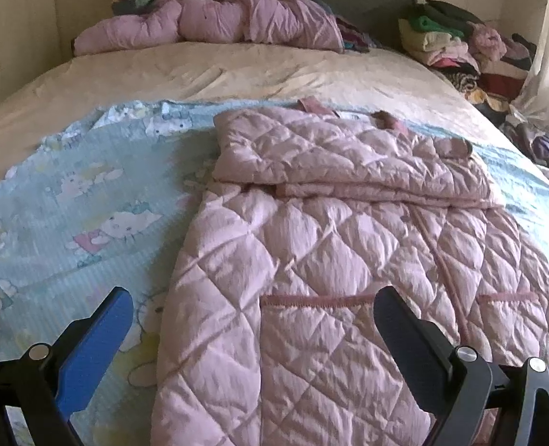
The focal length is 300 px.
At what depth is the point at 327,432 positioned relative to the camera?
184 mm

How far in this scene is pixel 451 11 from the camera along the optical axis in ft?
4.223

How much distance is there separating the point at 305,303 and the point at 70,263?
0.271m

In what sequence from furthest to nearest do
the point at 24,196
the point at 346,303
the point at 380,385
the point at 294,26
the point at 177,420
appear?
the point at 294,26 → the point at 24,196 → the point at 346,303 → the point at 380,385 → the point at 177,420

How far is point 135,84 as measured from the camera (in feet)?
2.545

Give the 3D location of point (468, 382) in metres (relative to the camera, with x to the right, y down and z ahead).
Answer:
(0.051, 0.041, 0.056)

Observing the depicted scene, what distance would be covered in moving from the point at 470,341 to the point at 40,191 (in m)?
0.631

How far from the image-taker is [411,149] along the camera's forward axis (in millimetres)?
448

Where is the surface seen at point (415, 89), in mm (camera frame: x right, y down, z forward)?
(572, -520, 1003)

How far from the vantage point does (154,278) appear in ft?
0.964

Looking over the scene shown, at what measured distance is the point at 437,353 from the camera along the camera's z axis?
7.1cm

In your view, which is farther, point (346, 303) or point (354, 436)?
point (346, 303)

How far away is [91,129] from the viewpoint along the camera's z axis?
0.498 m

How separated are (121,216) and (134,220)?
0.076 ft

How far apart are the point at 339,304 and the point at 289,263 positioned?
6.6cm

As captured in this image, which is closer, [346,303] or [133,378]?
[133,378]

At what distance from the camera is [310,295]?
27.0cm

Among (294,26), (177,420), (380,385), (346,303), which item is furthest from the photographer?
(294,26)

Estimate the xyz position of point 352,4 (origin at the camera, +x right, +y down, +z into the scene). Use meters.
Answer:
(0.571, -1.476, 1.574)

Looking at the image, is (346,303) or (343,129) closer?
(346,303)

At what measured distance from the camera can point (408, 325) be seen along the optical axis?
0.088 m

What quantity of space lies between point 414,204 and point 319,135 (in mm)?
177

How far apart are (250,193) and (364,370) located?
0.249 meters
